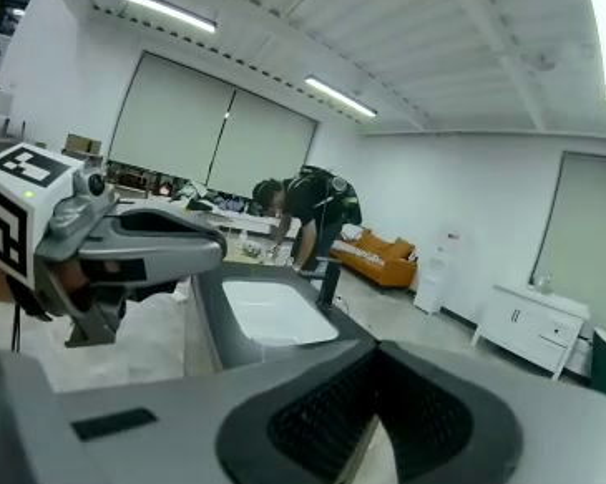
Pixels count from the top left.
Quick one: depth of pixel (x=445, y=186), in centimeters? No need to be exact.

Roughly 333 cm.

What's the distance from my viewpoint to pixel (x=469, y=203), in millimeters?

2966 mm or so.

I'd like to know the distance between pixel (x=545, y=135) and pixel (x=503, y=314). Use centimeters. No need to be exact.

Straight line: 237 cm.

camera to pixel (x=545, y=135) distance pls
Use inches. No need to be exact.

79 in.

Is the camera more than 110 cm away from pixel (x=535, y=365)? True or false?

True

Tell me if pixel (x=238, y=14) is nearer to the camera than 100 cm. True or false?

False

